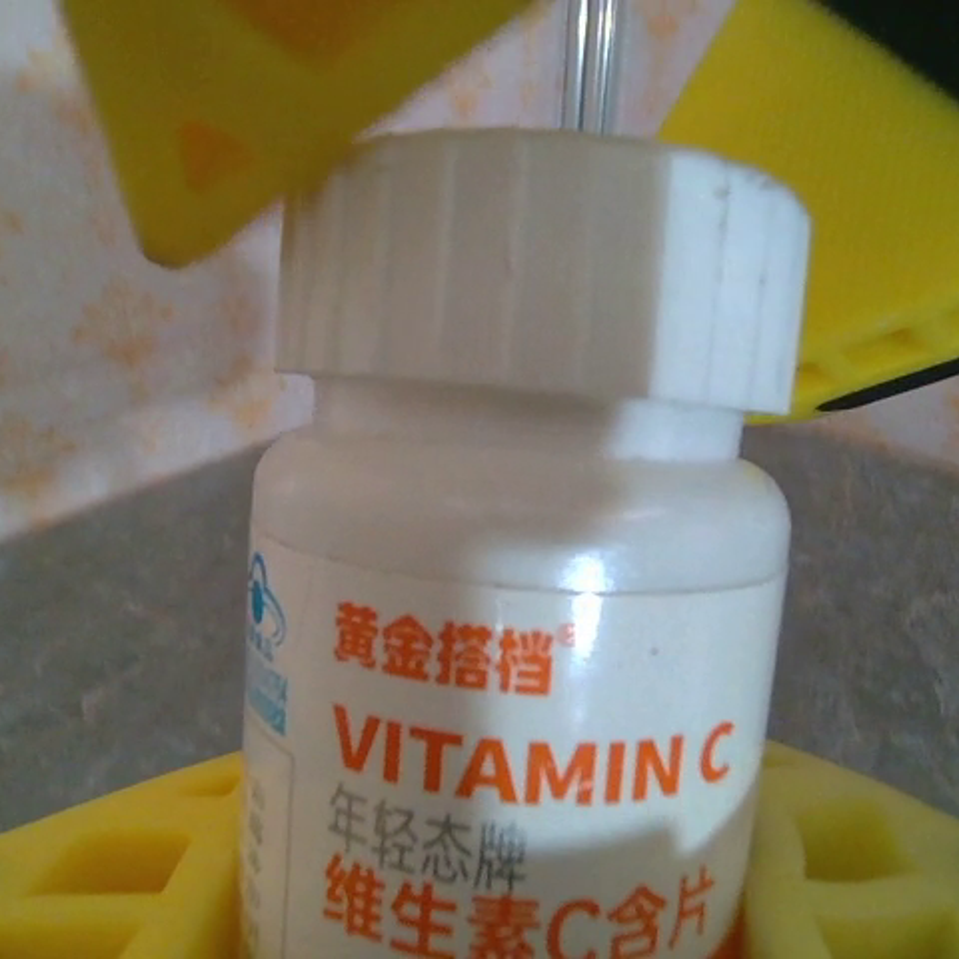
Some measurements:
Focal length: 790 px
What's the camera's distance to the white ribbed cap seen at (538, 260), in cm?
Approx. 4.6 cm
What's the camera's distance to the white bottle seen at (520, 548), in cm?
Approx. 4.6 cm
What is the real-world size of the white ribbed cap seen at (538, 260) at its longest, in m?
Approx. 0.037 m
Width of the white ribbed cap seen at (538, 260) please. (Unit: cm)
Approx. 1.5 cm
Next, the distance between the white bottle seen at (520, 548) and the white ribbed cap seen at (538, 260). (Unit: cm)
Approx. 1.7 cm
